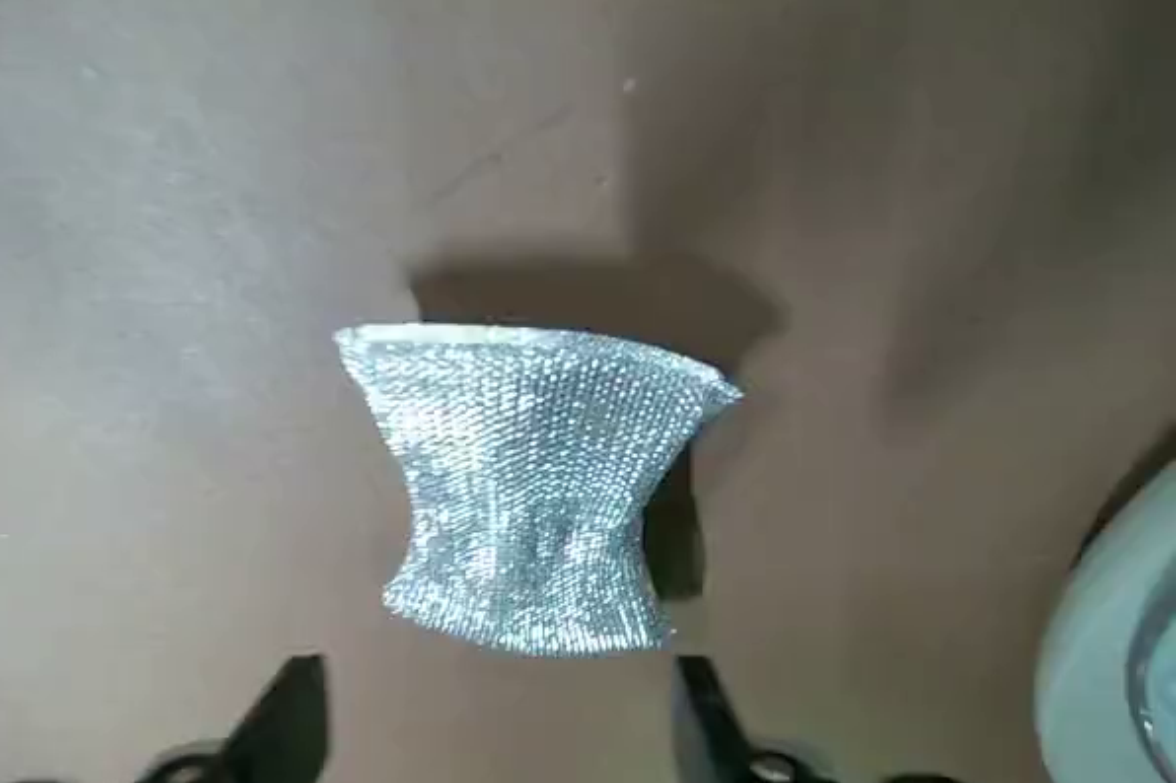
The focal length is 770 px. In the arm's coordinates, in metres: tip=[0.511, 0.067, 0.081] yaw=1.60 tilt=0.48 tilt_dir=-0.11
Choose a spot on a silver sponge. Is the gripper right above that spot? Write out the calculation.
Silver sponge: pixel (533, 440)
Going straight down, the gripper lands at: (528, 507)
Offset right in the image ≈ 0.002 m
Offset up in the image ≈ 0.022 m
Image right, in the arm's axes = (cos(yaw), sin(yaw)) = (cos(1.60), sin(1.60)) = (-0.029, 1.000)
Image up, in the arm's axes = (-sin(yaw), cos(yaw)) = (-1.000, -0.029)
Move = offset right × image right + offset up × image up = 0.002 × (-0.029, 1.000) + 0.022 × (-1.000, -0.029) = (-0.022, 0.001) m
Target = tip + move = (0.511, 0.067) + (-0.022, 0.001) = (0.489, 0.068) m
Length of the move = √((-0.022)² + 0.001²) = 0.022 m
Lined up (within 0.02 m)? 0.022 ≥ 0.02, so no
